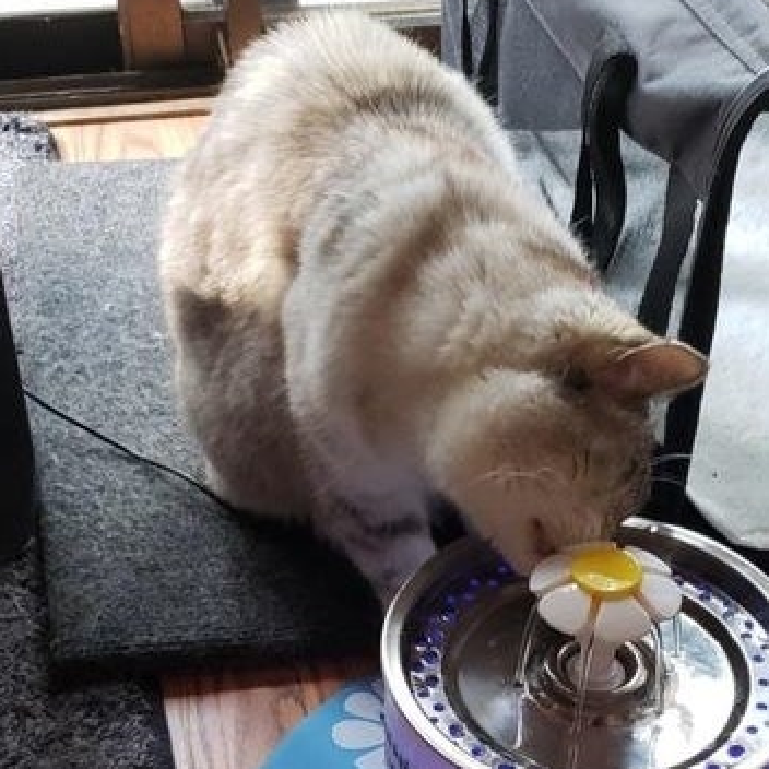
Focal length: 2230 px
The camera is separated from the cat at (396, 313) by 1.041 m.
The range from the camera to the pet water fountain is 0.951 m.
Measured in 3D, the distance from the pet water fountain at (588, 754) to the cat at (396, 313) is 0.233 m.
